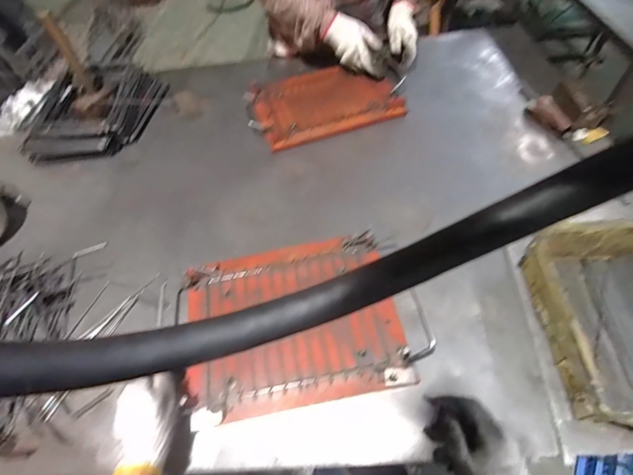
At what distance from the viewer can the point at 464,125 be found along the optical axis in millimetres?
729

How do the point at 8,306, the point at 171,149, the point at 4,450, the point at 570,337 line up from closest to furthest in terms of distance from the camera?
1. the point at 570,337
2. the point at 4,450
3. the point at 8,306
4. the point at 171,149

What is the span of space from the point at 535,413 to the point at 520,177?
407 mm

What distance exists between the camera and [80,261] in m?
0.637

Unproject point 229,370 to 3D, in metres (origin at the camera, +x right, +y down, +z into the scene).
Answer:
(-0.120, 0.183, 0.500)

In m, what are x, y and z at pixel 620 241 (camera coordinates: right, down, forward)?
(0.428, 0.006, 0.512)

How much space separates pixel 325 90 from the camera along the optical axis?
86.3 cm

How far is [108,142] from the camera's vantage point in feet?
2.565

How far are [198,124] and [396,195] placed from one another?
46.8cm

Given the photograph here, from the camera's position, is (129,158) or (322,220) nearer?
(322,220)

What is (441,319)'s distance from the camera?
20.25 inches

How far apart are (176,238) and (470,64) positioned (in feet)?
2.428

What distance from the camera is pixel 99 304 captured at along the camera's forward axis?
1.926 feet

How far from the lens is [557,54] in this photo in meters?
2.028

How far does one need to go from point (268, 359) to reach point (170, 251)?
0.859 ft

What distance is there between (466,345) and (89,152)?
2.670ft

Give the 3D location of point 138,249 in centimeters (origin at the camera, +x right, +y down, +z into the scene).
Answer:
(-31.1, 2.1, 63.6)

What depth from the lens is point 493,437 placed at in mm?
364

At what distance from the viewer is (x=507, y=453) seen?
1.192 ft

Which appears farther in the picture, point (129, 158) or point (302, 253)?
point (129, 158)

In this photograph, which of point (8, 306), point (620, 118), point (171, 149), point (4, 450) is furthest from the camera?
point (620, 118)

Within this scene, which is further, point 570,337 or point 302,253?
point 302,253

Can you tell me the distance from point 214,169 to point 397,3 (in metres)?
0.560
